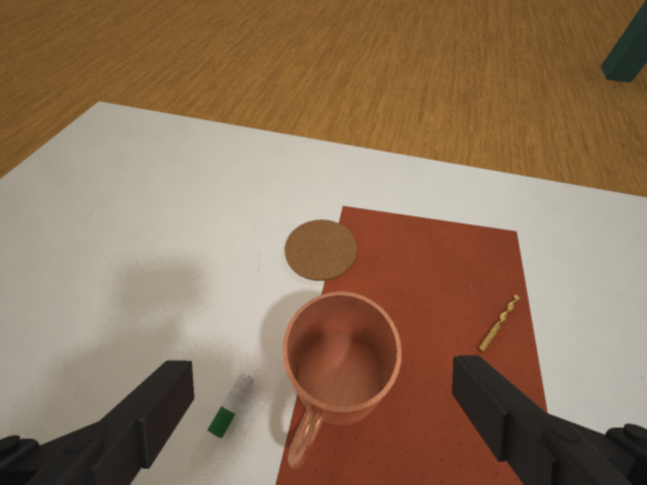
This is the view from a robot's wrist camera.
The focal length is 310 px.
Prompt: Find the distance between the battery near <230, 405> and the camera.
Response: ~26.5 centimetres

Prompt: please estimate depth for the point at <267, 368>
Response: ~29.5 centimetres

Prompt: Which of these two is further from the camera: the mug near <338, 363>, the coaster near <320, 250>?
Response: the coaster

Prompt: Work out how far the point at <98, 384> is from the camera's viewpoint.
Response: ~29.0 centimetres

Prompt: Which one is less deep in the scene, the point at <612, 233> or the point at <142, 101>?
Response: the point at <612, 233>

